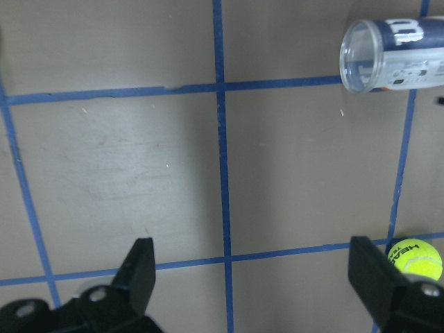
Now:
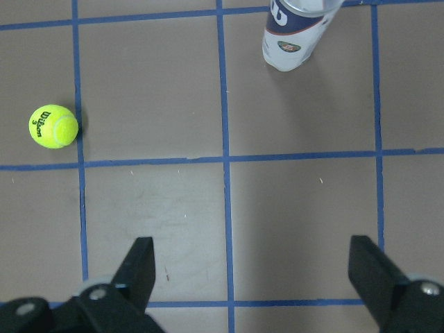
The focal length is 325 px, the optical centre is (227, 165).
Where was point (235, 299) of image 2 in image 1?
[233, 253]
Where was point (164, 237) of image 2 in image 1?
[141, 193]
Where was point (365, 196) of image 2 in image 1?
[390, 131]
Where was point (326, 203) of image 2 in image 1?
[345, 141]
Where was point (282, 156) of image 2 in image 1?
[296, 82]
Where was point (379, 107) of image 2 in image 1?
[426, 12]
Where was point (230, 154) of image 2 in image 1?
[226, 80]
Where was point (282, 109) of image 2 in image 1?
[299, 14]
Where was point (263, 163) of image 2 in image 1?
[271, 92]
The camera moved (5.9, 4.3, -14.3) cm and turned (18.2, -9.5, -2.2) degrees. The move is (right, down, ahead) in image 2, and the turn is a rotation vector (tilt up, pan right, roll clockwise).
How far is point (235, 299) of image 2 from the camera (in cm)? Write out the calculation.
In image 1: (233, 253)
Lens distortion: small
Without the rotation = (233, 253) rotated by (-18.2, 9.5, 2.2) degrees = (287, 383)
Shift in y = 383 - 299 = 84 px
Pixels from centre = 383 - 165 = 218 px
Depth = (focal length × move down - pixels from centre × move ahead) / shift = (325 × 4.3 - 218 × (-14.3)) / 84 = (1397.5 - (-3117.4)) / 84 = 4514.9 / 84 = 53.7 cm
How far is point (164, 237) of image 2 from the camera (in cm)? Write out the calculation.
In image 1: (141, 193)
Lens distortion: small
Without the rotation = (141, 193) rotated by (-18.2, 9.5, 2.2) degrees = (190, 299)
Shift in y = 299 - 237 = 62 px
Pixels from centre = 299 - 165 = 134 px
Depth = (focal length × move down - pixels from centre × move ahead) / shift = (325 × 4.3 - 134 × (-14.3)) / 62 = (1397.5 - (-1916.2)) / 62 = 3313.7 / 62 = 53.4 cm
